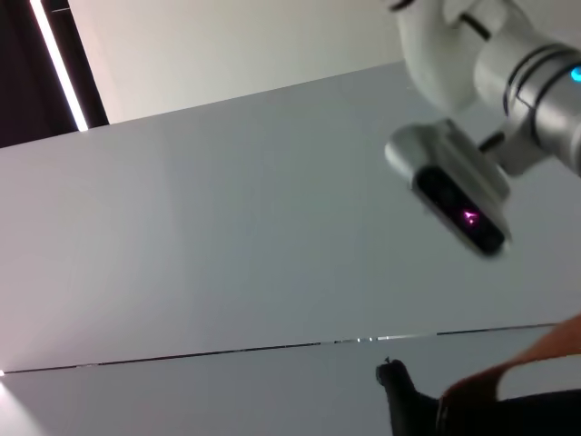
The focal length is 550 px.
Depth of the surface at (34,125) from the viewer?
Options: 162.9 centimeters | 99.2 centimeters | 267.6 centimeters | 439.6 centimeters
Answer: 267.6 centimeters
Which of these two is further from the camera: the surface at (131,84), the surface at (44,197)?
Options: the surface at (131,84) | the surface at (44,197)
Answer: the surface at (131,84)
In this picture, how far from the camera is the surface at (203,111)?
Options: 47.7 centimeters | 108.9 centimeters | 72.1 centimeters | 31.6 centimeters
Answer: 72.1 centimeters
